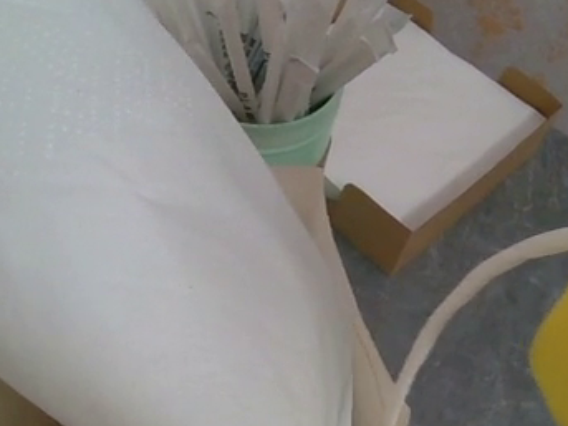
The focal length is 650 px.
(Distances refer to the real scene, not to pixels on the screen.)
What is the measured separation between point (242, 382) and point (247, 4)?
12.61 inches

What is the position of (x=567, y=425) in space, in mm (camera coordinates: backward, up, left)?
(-83, -28, -38)

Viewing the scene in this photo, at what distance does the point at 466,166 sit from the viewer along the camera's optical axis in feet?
1.619

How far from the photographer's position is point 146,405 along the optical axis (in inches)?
2.74

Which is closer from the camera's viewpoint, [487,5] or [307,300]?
[307,300]

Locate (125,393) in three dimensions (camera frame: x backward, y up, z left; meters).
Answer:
(-0.070, -0.020, 0.017)

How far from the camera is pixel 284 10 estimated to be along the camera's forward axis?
0.318 meters

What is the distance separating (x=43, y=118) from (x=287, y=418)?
48 mm

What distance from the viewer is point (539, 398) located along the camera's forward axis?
1.442 feet

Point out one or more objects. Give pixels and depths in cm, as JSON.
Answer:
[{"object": "white napkin", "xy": [62, 201], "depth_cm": 7.7}]

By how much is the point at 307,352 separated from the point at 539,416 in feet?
1.317

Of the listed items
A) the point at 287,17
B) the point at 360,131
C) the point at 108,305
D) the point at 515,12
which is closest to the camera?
the point at 108,305

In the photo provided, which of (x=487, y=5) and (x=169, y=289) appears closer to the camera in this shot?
(x=169, y=289)

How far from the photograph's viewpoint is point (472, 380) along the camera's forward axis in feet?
1.450

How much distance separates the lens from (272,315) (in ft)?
0.286

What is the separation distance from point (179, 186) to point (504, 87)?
1.762ft

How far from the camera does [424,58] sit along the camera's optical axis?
0.575 meters

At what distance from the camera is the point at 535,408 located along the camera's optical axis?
0.434m
